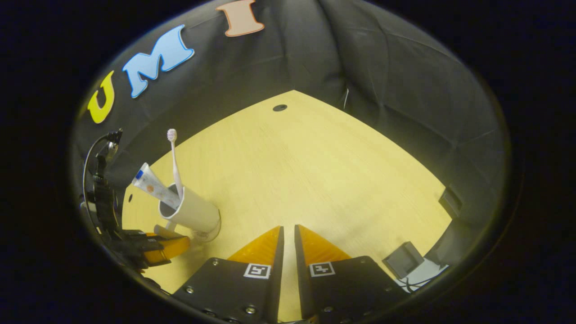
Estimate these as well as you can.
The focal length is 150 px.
Which one is less deep in the scene, the spot at column 375, row 191 or the spot at column 301, row 62? The spot at column 375, row 191
distance camera the spot at column 202, row 148 452 mm
Compute the norm of the vector from the spot at column 289, row 168 to the spot at column 202, row 148. 356 mm
From the camera's viewpoint, is the spot at column 289, row 168 closer in than the spot at column 345, row 70? Write 1 for yes and 0 for no. 1
Which would the camera see as farther away: the spot at column 309, row 92 or the spot at column 352, row 234? The spot at column 309, row 92
Tell me how far it is between the spot at column 309, row 92 and the spot at column 301, row 62. 181 mm
